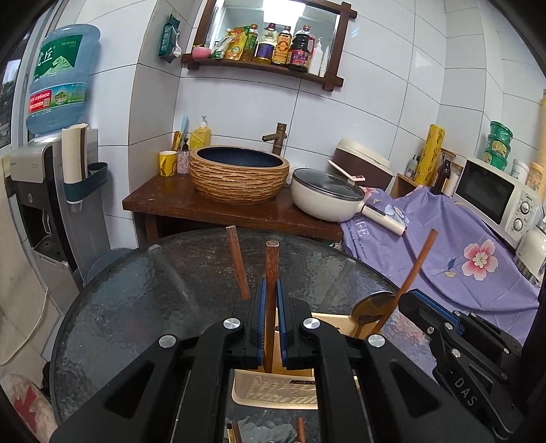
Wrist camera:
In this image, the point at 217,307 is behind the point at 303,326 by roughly twenty-eight centimetres.
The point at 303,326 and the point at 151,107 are ninety centimetres apart.
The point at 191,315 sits thirty-two centimetres from the camera.
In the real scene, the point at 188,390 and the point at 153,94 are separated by ninety-two centimetres, point to point.
